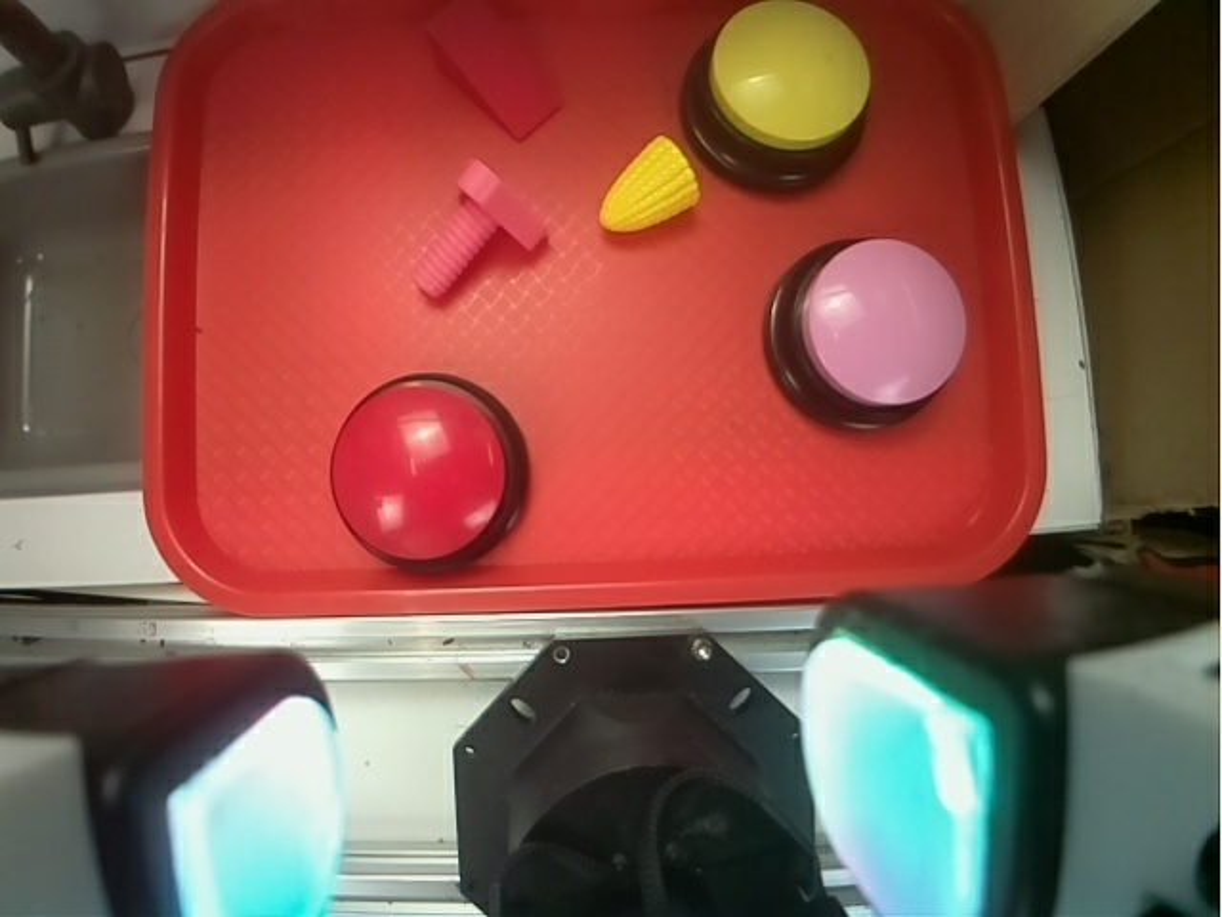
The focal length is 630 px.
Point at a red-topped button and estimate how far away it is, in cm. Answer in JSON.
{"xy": [424, 472], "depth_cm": 25.1}
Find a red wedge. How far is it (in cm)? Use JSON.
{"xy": [491, 65], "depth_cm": 28.6}
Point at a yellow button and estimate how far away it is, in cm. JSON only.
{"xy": [785, 79], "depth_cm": 26.4}
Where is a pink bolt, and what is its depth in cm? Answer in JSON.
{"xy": [476, 226], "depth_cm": 26.7}
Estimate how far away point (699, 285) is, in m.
0.294
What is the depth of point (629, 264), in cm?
29.4
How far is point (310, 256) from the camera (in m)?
0.288
